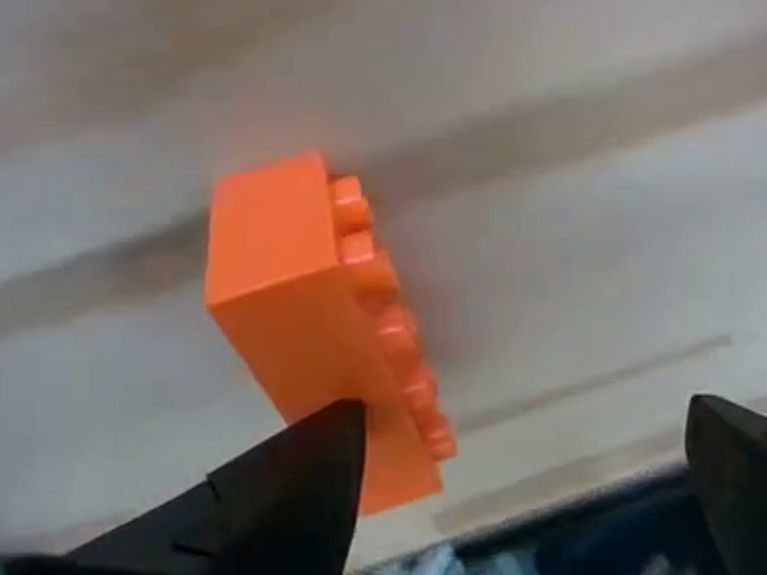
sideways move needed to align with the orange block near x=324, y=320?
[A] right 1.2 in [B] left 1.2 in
B
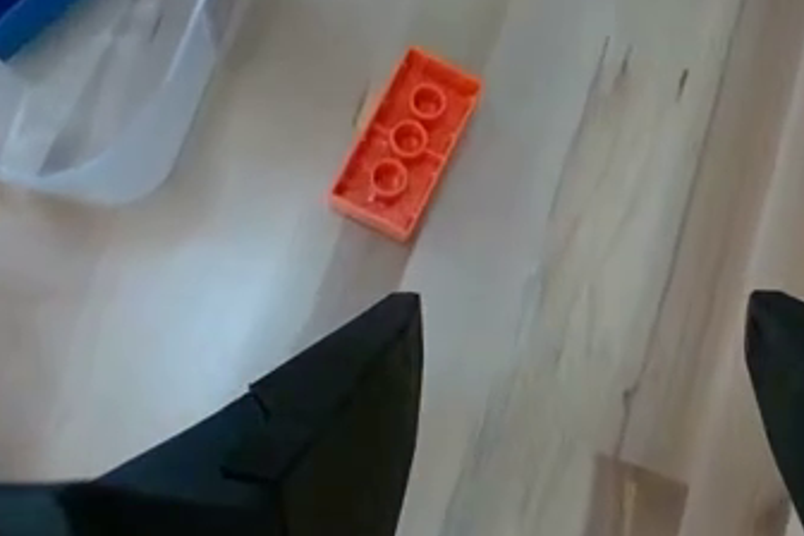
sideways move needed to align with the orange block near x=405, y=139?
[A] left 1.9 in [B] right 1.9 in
A
